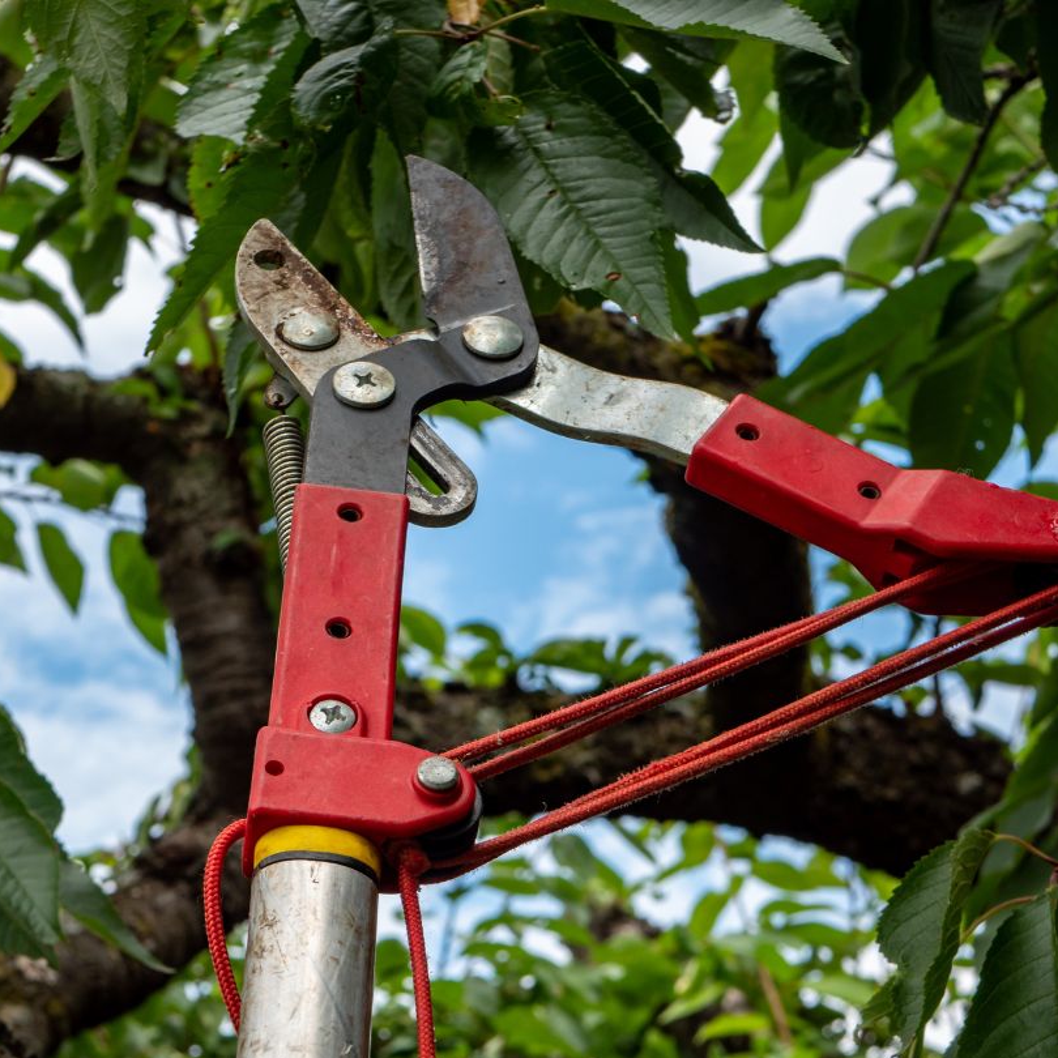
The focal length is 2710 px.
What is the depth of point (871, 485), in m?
0.701
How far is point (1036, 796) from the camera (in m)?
1.073
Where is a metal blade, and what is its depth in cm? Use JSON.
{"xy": [353, 341], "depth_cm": 71.0}
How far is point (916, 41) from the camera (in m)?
0.906
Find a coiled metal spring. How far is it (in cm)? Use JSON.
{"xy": [284, 473], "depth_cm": 72.0}
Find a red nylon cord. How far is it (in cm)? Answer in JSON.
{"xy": [785, 720], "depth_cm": 69.1}
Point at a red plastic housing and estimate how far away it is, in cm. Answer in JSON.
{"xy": [890, 508], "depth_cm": 69.3}
